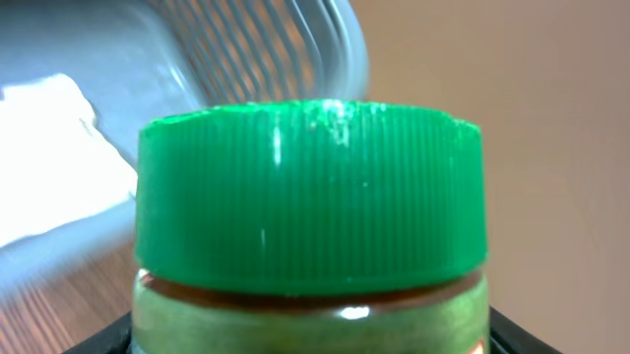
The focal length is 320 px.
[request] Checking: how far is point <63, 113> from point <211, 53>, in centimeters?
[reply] 16.9 centimeters
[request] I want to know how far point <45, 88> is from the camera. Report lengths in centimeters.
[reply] 33.3 centimeters
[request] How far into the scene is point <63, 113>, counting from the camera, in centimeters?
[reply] 33.6 centimeters
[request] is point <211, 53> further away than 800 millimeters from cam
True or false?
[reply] False
